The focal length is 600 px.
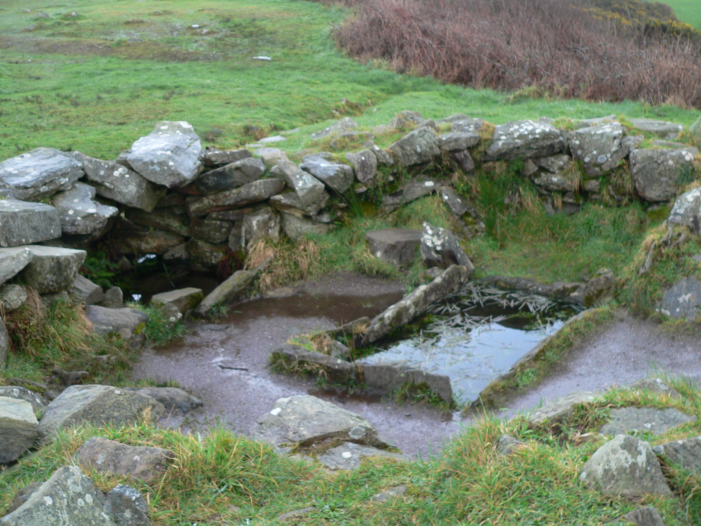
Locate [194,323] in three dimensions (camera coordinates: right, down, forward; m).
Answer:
(-2.24, 0.86, 8.63)

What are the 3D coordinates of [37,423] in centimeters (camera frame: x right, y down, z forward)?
(-227, 116, 439)

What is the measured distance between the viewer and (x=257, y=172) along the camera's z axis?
9.78 meters

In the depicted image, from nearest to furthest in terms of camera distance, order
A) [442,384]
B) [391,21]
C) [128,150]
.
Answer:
[442,384], [128,150], [391,21]

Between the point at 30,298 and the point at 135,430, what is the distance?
3.72 meters

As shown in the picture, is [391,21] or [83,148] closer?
[83,148]

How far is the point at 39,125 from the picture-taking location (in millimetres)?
12285

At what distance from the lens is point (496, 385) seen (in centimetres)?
648

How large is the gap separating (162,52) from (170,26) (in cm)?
346

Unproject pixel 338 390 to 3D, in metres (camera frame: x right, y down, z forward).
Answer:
(-0.13, 1.45, 6.86)

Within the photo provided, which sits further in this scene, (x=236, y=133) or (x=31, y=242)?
(x=236, y=133)

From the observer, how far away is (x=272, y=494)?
3.86m

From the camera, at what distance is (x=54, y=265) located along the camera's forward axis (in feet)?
23.4

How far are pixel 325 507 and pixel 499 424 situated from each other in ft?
4.20

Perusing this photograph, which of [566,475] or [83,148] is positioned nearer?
[566,475]

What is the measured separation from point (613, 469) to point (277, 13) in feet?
78.6

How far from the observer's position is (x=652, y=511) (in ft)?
9.79

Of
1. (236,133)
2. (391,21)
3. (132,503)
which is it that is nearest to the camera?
(132,503)

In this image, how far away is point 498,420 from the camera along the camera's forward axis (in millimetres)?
4216

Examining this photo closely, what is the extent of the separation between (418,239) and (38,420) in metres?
6.41

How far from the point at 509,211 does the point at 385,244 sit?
2.46 metres

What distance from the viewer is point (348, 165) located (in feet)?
33.4

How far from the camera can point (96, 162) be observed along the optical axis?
9082mm
